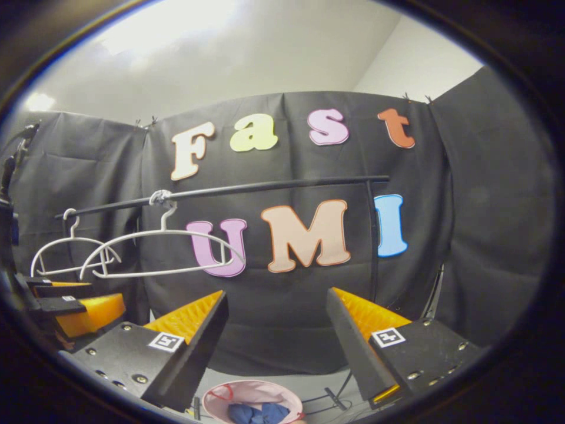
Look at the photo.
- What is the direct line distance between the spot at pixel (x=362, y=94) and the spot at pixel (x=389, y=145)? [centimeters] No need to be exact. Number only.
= 41
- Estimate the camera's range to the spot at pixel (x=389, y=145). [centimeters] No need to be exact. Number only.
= 76
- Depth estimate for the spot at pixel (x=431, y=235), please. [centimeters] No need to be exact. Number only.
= 71
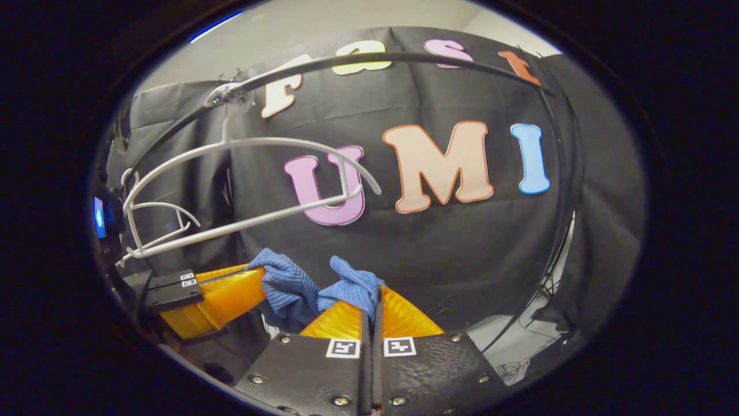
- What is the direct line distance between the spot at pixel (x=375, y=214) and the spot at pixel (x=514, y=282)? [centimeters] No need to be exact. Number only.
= 80
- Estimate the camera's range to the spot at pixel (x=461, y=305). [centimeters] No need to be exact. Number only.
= 73
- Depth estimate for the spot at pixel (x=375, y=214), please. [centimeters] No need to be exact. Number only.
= 63
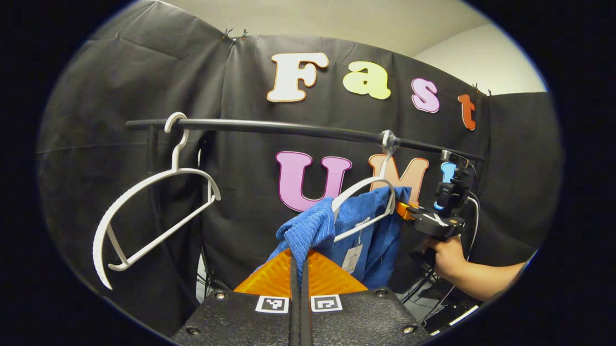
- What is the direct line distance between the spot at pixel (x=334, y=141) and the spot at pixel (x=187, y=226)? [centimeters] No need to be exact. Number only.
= 76
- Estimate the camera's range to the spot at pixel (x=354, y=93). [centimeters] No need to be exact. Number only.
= 71
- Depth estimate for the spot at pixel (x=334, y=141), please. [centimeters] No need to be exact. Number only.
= 72
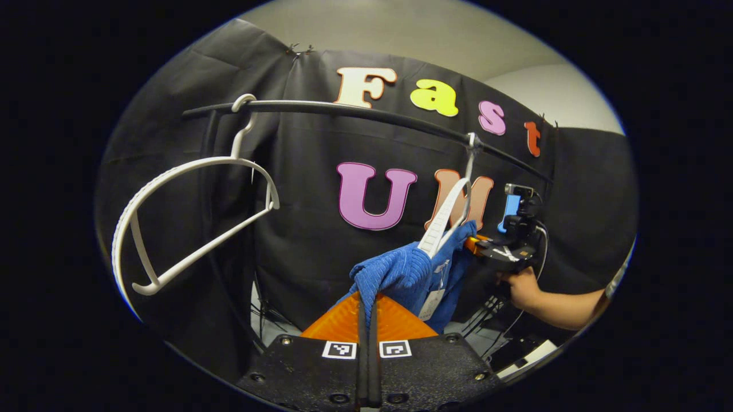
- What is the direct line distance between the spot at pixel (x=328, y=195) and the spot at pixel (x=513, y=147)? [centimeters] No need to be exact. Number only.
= 103
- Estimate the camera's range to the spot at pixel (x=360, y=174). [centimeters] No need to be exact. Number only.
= 68
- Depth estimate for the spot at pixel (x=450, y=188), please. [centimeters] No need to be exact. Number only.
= 70
